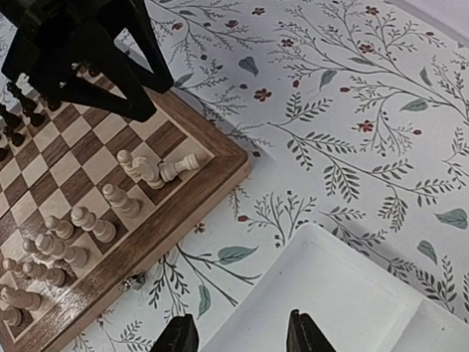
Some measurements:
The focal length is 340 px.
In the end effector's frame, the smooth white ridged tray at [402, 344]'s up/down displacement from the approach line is thirteen centimetres down.
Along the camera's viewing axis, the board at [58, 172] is thirty centimetres out.
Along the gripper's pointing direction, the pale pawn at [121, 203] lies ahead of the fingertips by fifteen centimetres.
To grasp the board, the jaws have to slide left.
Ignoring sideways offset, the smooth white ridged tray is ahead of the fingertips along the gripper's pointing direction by six centimetres.
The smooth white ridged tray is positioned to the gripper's right.
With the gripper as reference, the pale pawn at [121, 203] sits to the left.
